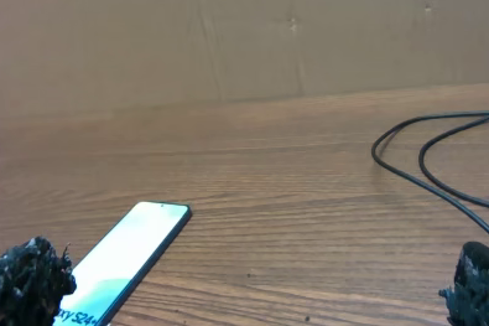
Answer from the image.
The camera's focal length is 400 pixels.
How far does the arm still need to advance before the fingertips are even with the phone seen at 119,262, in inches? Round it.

Counting only the direction the gripper points, the phone seen at 119,262 is ahead of the jaw tips by 8 in.

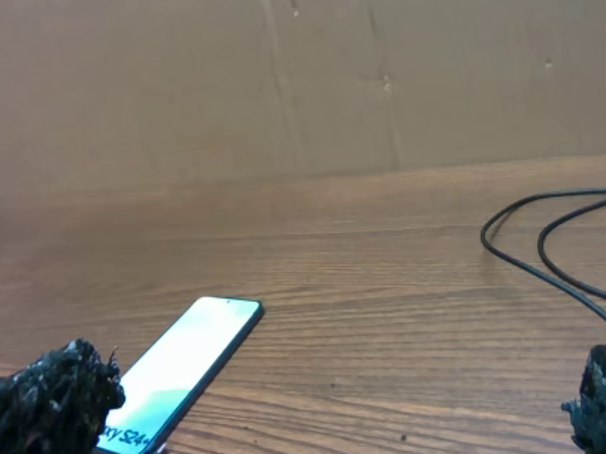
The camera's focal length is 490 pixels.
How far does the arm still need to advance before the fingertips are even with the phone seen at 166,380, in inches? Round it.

Counting only the direction the gripper points, the phone seen at 166,380 is ahead of the jaw tips by 8 in.

